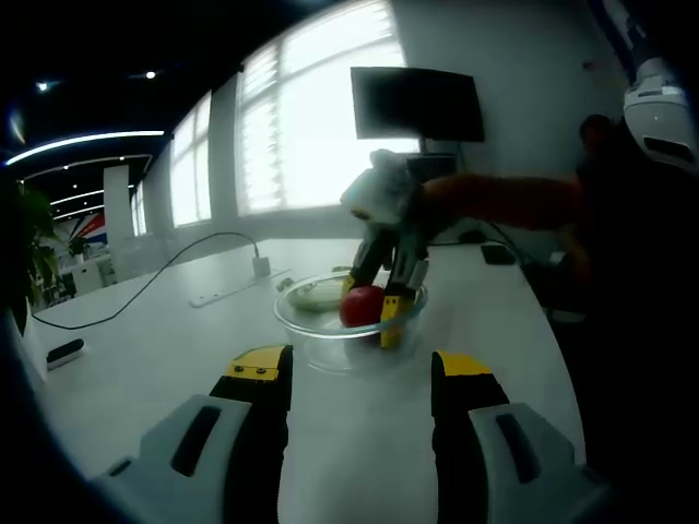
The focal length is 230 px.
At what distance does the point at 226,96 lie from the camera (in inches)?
82.69

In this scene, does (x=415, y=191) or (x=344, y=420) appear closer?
(x=344, y=420)

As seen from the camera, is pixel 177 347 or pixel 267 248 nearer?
pixel 177 347

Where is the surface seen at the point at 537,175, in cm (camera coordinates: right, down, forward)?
(98.7, -43.7, 92.3)

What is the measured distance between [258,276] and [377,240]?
15.35 inches

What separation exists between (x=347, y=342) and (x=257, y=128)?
2.338m

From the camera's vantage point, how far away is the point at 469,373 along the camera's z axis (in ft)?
0.267

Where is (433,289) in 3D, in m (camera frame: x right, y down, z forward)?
(0.137, 0.063, 0.401)

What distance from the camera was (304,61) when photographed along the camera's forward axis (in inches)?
60.08

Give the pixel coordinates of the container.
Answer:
(328, 340)

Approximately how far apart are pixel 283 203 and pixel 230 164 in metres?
0.996

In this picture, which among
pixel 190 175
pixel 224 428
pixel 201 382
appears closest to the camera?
pixel 224 428

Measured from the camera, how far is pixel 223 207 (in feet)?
7.573

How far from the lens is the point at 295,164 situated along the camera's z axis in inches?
68.71

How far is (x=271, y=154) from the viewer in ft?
6.062

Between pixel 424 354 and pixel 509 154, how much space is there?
125.0 centimetres

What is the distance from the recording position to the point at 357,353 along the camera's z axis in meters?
0.241

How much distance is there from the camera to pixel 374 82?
2.717 ft
